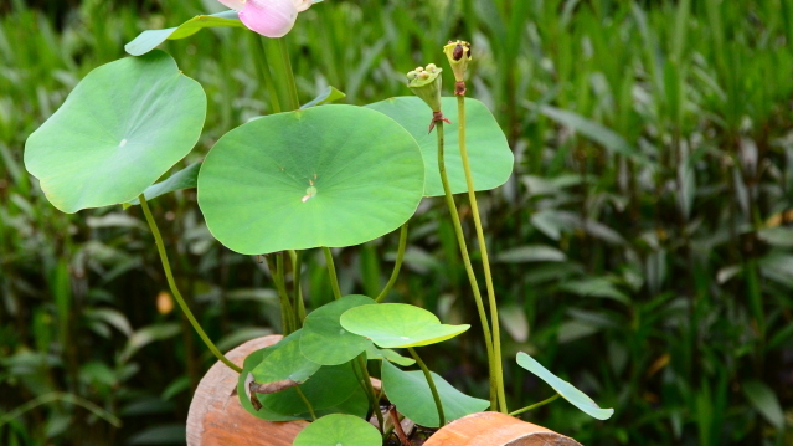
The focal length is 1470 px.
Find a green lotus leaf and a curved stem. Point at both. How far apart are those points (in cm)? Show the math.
Green lotus leaf: at (224, 20), depth ≈ 74.4 cm
Curved stem: at (483, 257), depth ≈ 73.8 cm
Difference in the image plane ≈ 17.7 cm
Depth difference = 74.4 - 73.8 = 0.6 cm
Total distance = √(difference in the image plane² + depth difference²) = √(17.7² + 0.6²) = 17.7 cm
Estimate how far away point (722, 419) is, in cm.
109.3
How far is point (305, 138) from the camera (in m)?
0.75
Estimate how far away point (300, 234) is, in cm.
72.0
